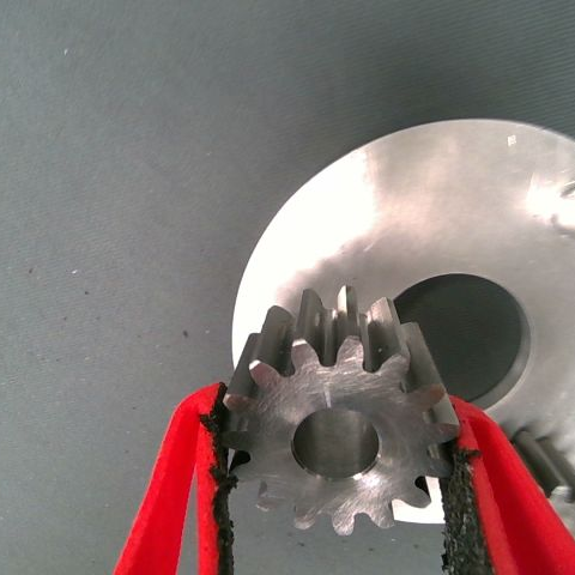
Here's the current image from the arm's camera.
<question>Ignore everything else; how wide is the small silvery toothed metal gear at pixel <342, 419>? Give it in metres. Just the number.</question>
<answer>0.036</answer>
